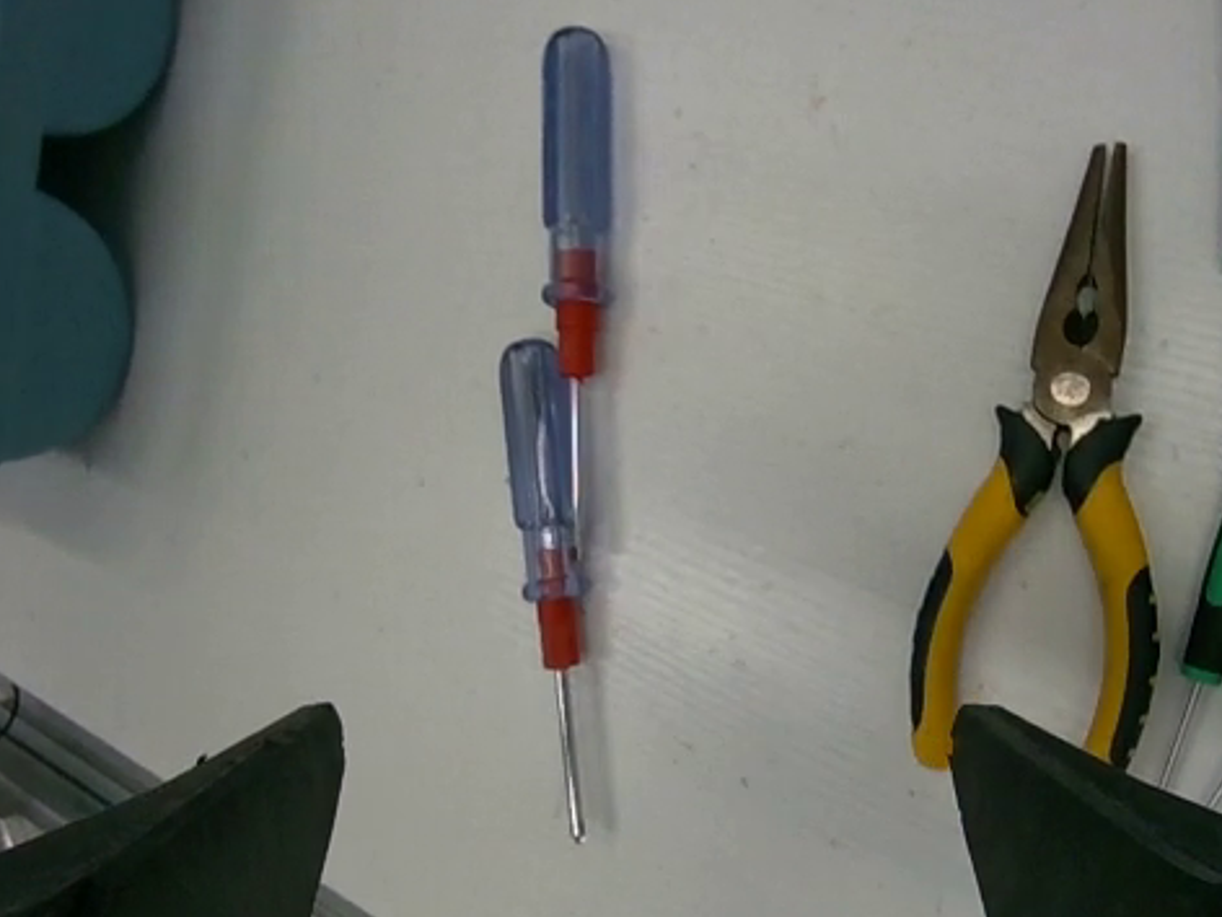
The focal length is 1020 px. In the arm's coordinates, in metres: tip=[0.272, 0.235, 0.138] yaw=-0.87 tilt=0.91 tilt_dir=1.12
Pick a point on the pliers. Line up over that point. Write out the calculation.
Pliers: pixel (1070, 389)
Spot straight below the gripper: (895, 640)
Error right in the picture: about 0.046 m
Error up in the picture: about 0.065 m
Picture right, in the arm's axes = (cos(yaw), sin(yaw)) = (cos(-0.87), sin(-0.87)) = (0.645, -0.764)
Picture up, in the arm's axes = (-sin(yaw), cos(yaw)) = (0.764, 0.645)
Move = error right * picture right + error up * picture up = 0.046 * (0.645, -0.764) + 0.065 * (0.764, 0.645) = (0.079, 0.007) m
Goal = tip + move = (0.272, 0.235) + (0.079, 0.007) = (0.351, 0.242) m
Length of the move = sqrt(0.079^2 + 0.007^2) = 0.079 m
Lined up before moving (within 0.02 m)? 0.079 >= 0.02, so no
